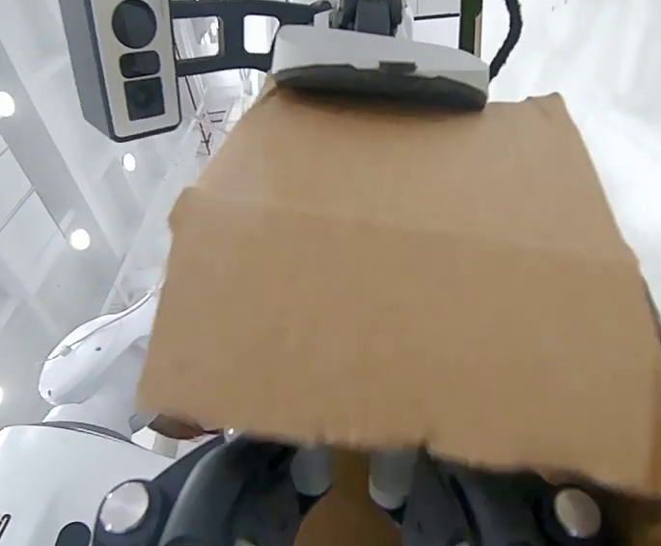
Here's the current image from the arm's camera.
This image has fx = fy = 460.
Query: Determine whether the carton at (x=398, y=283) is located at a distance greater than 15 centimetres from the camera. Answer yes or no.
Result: No.
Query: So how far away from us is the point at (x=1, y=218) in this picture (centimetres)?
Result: 438 centimetres.
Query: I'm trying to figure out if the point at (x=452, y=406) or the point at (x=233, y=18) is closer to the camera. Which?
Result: The point at (x=452, y=406).
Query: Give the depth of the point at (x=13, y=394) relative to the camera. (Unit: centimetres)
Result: 434 centimetres.
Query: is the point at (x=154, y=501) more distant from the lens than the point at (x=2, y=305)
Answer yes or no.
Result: No.
